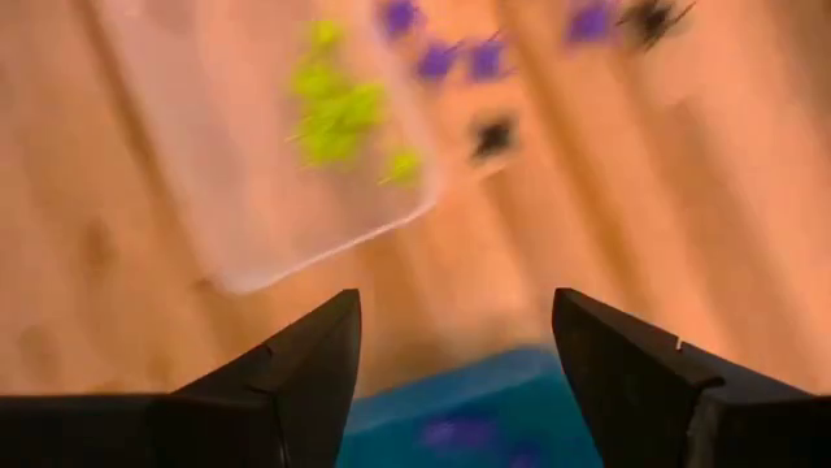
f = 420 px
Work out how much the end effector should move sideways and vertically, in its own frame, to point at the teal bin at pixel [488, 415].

It's 1.1 in right and 5.3 in down.

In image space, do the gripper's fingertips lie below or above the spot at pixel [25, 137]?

The gripper's fingertips appear below the spot at pixel [25, 137] in the photo.

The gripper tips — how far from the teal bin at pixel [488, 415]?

6.8 in.

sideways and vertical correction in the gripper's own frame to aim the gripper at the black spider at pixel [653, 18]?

You'd move 4.2 in right and 3.3 in up.

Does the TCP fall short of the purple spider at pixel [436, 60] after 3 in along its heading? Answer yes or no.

Yes.

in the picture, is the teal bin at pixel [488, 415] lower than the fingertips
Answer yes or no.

Yes.

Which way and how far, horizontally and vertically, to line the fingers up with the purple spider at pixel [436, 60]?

Approximately 0.1 in left and 2.5 in up.

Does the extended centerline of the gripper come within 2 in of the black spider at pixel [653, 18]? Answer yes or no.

No.

